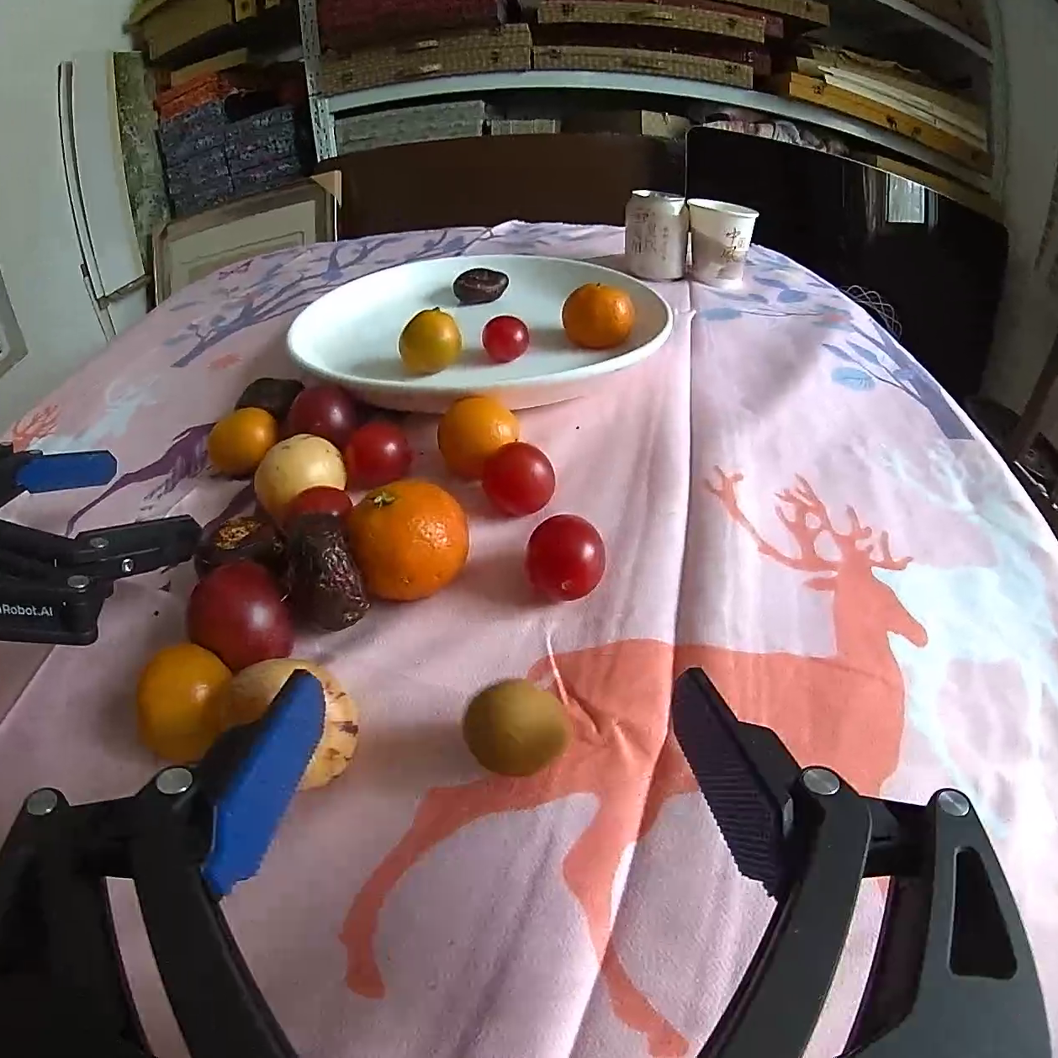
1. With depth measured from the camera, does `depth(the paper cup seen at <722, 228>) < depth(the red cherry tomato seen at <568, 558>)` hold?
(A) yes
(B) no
B
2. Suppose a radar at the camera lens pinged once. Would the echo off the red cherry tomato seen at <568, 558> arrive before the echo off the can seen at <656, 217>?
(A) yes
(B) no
A
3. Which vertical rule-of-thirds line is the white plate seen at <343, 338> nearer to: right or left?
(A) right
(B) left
B
